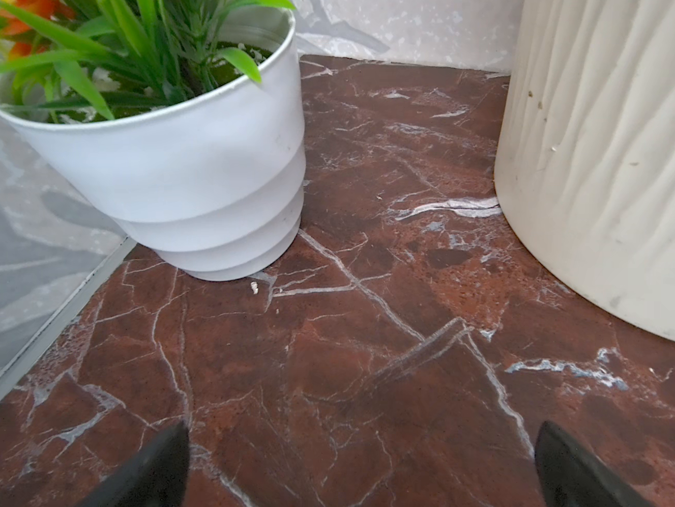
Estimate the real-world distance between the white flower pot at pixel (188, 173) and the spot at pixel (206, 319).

around 9.5 cm

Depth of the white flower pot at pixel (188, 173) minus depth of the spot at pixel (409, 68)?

around -21.6 cm

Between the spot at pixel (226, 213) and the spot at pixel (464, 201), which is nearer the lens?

the spot at pixel (226, 213)

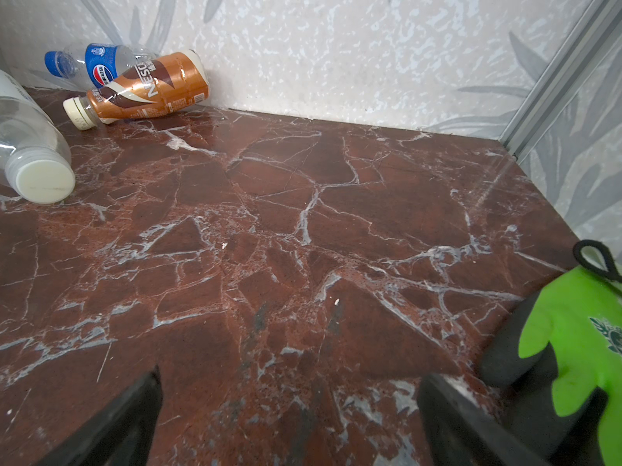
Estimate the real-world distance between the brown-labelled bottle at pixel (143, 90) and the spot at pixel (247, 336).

around 29.9 cm

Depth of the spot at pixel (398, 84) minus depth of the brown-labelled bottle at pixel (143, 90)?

around 10.7 cm

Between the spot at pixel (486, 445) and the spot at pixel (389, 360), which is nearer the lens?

the spot at pixel (486, 445)

